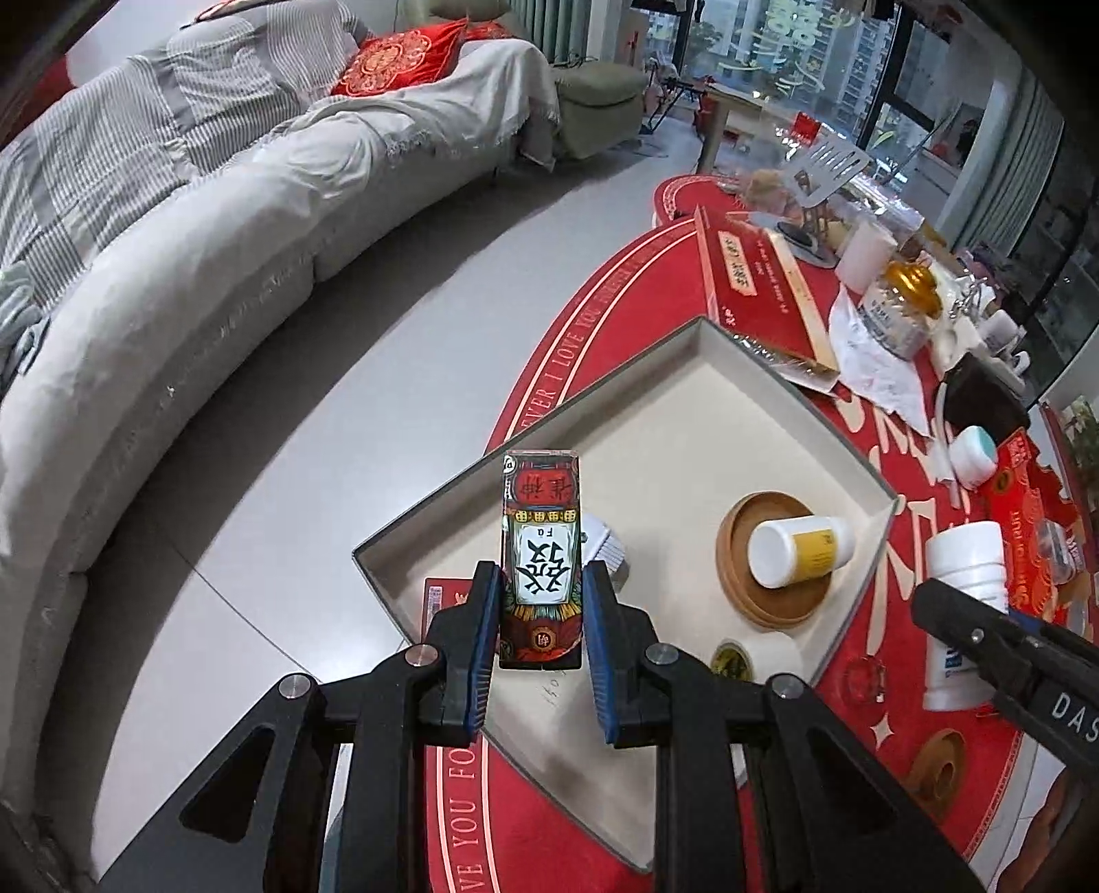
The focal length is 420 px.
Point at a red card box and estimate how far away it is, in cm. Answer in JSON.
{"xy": [542, 557], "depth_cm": 12.0}
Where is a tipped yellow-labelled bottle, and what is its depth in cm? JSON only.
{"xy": [800, 551], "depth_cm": 17.6}
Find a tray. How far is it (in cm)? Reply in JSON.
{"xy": [687, 384], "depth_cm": 29.6}
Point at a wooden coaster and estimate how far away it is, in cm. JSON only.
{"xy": [776, 605], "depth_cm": 20.2}
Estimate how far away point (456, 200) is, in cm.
124.6
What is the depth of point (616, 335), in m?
0.319
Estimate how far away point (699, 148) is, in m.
2.076
